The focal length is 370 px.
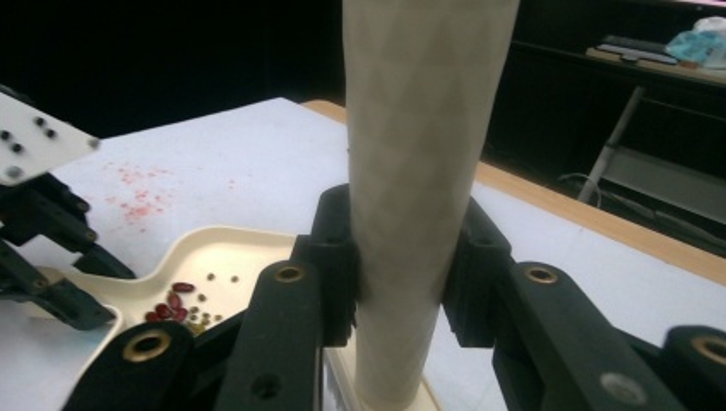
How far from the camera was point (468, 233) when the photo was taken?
0.265 feet

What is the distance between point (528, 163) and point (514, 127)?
0.604 feet

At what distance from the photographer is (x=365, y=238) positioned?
77mm

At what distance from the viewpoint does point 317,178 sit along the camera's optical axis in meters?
0.445

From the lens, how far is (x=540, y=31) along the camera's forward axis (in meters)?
1.582

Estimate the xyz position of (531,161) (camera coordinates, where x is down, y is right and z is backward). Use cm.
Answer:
(-20.4, 79.7, -174.9)

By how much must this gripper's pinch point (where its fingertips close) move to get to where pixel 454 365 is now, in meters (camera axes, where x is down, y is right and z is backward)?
(0.103, 0.054, -0.142)

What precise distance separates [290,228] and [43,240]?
206mm

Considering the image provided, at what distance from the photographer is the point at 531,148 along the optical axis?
1.729m

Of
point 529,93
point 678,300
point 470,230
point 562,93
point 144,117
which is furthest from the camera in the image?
point 529,93

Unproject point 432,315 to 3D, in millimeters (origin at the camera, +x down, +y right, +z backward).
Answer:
(28, 17, -93)

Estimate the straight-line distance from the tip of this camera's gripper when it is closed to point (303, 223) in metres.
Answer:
0.265

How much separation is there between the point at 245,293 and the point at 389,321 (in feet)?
0.738

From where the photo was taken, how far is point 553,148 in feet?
5.355

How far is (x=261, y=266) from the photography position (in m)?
0.316

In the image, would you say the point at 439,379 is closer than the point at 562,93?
Yes

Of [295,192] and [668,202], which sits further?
[668,202]

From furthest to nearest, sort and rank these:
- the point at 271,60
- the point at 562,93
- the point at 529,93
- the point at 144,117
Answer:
the point at 529,93, the point at 562,93, the point at 271,60, the point at 144,117

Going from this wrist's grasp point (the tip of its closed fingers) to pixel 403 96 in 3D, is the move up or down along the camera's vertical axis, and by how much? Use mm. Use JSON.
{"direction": "up", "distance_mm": 22}

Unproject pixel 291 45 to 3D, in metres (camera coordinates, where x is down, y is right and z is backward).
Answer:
(-0.609, -0.269, -1.415)

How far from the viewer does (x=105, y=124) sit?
999 millimetres

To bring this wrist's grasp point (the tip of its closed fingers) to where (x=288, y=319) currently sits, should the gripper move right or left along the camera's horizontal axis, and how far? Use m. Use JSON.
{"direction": "left", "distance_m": 0.021}

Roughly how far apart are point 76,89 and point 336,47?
3.212 ft

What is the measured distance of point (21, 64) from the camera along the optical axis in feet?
2.701

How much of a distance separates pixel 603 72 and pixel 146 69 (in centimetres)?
123.1

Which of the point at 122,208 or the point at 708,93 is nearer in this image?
the point at 122,208

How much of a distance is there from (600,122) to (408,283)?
1.664 meters
